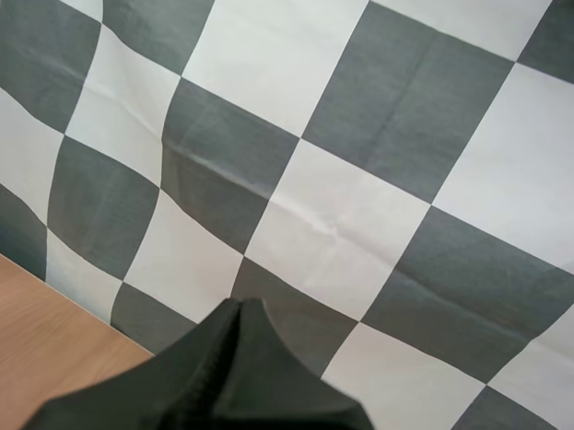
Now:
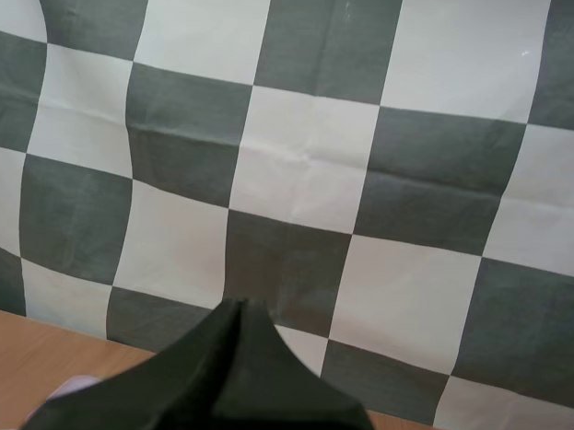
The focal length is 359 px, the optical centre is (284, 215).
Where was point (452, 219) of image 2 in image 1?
[468, 343]
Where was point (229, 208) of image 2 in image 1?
[245, 256]
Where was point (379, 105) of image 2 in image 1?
[430, 203]
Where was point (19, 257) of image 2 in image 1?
[46, 226]
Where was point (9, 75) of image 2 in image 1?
[58, 52]
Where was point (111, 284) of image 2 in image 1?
[122, 280]
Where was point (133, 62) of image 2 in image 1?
[180, 76]
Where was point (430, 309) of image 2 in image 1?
[415, 411]
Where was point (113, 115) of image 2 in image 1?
[152, 125]
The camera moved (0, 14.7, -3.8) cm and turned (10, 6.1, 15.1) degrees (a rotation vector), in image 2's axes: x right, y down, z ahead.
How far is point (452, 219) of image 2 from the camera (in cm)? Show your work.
Match in image 1: (468, 343)
Lens distortion: small
With the camera's turn undone = (468, 343) rotated by (-10, -6.1, -15.1) degrees = (468, 359)
Shift in y = 359 - 219 = 140 px
Pixels from centre = 359 - 215 = 144 px
Depth = (focal length * move down - pixels from centre * move ahead) / shift = (359 * 14.7 - 144 * (-3.8)) / 140 = (5277.3 - (-547.2)) / 140 = 5824.5 / 140 = 41.6 cm
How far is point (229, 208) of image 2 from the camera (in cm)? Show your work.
Match in image 1: (245, 256)
Lens distortion: small
With the camera's turn undone = (245, 256) rotated by (-10, -6.1, -15.1) degrees = (225, 337)
Shift in y = 337 - 208 = 129 px
Pixels from centre = 337 - 215 = 122 px
Depth = (focal length * move down - pixels from centre * move ahead) / shift = (359 * 14.7 - 122 * (-3.8)) / 129 = (5277.3 - (-463.6)) / 129 = 5740.9 / 129 = 44.5 cm
